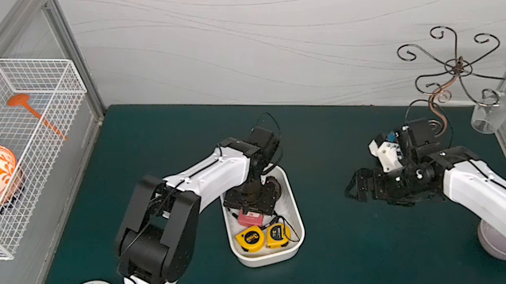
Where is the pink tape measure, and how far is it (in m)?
(247, 218), 0.974 m
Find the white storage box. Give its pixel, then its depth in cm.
(286, 208), 100.7 cm
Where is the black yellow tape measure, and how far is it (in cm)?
(278, 234), 94.3 cm
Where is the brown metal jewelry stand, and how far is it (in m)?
(437, 82), 0.827 m
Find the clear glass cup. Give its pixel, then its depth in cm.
(486, 118), 99.2 cm
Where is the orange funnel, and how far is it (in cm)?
(16, 100), 79.3 cm
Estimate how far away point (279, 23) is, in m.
1.074
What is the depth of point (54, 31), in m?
1.014
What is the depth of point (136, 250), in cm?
55.7
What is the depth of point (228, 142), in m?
0.759
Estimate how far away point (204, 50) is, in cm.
110.0
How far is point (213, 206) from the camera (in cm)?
64.7
